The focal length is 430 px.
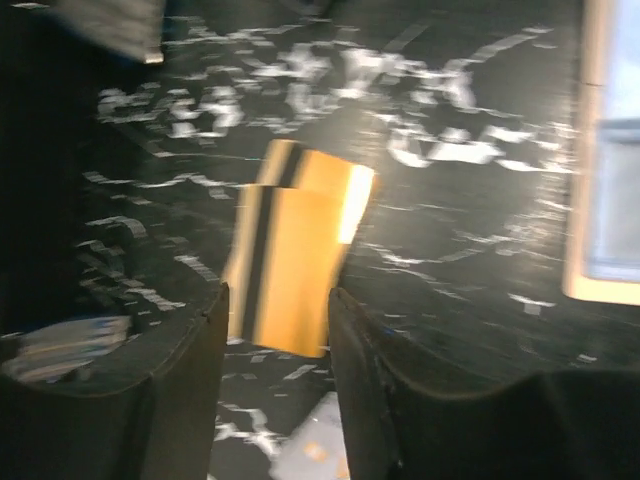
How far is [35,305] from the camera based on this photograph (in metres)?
0.224

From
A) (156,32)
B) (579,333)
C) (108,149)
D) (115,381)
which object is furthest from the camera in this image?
(108,149)

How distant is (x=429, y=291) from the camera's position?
0.235 m

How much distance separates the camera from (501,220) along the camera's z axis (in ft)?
0.745

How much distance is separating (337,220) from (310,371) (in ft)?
0.295

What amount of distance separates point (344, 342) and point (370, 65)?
0.184 metres

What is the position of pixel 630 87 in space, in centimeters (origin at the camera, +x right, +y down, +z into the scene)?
(14.1, -6.9, 20.8)

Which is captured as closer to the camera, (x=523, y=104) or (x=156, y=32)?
(x=523, y=104)

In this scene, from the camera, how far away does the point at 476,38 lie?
22.8cm

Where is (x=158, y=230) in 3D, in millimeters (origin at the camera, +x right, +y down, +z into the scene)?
(-103, -6, 266)

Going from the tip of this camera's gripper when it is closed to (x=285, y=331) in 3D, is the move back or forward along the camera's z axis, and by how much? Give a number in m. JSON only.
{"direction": "forward", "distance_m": 0.081}

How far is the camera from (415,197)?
9.27 inches

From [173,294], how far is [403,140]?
0.540 feet

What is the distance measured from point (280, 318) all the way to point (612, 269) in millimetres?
161

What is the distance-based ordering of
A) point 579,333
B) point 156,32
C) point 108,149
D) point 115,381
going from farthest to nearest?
point 108,149 > point 156,32 > point 579,333 > point 115,381

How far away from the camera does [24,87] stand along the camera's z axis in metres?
0.196

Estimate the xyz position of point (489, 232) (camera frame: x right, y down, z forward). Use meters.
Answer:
(0.086, -0.004, 0.228)

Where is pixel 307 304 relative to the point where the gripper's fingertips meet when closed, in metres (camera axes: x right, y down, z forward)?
(0.009, 0.015, 0.080)

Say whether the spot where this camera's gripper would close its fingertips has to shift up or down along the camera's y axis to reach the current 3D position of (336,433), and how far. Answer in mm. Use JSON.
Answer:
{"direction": "down", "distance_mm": 83}

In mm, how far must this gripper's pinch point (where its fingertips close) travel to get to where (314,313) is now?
82

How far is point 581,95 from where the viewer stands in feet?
0.720

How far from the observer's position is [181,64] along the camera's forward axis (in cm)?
26.1

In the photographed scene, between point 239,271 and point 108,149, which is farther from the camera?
point 108,149

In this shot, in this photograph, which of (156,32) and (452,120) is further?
(156,32)

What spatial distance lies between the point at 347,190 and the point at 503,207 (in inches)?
3.12

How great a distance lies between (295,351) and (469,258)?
0.337ft

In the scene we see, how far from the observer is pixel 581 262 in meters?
0.218
